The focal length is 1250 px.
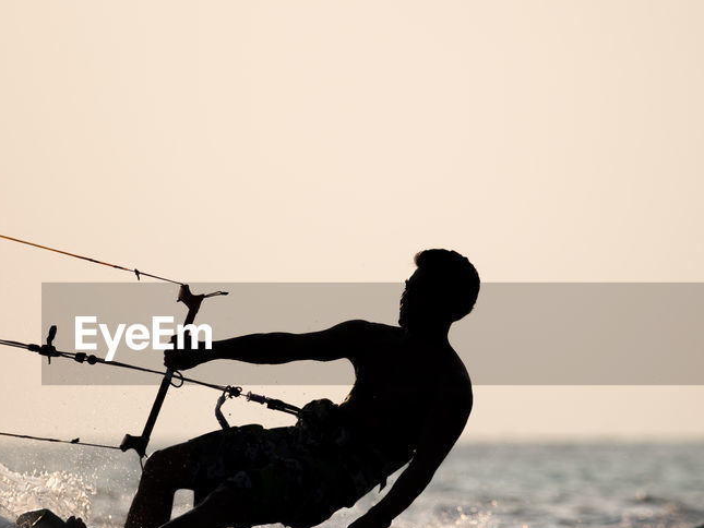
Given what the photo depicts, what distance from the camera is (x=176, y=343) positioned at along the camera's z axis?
6554 millimetres

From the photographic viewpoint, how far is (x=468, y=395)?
263 inches

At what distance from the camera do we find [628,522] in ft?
58.7

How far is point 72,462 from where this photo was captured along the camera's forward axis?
1266cm

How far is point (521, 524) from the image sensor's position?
1685cm

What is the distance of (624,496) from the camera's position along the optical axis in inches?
997

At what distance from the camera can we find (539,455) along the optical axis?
7009cm

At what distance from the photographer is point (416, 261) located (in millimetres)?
6745

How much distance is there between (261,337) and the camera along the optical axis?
6.51 meters
